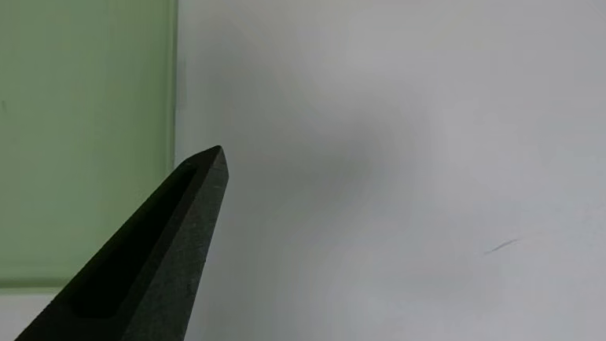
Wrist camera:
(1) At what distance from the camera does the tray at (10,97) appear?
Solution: I'd estimate 347 millimeters.
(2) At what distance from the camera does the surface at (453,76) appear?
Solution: I'd estimate 317 millimeters.
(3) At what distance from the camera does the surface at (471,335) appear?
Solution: I'd estimate 292 millimeters.
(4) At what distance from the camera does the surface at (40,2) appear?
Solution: I'd estimate 354 millimeters.
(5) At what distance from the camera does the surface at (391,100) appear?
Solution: I'd estimate 319 millimeters.
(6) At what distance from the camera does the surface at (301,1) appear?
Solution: I'd estimate 336 millimeters.
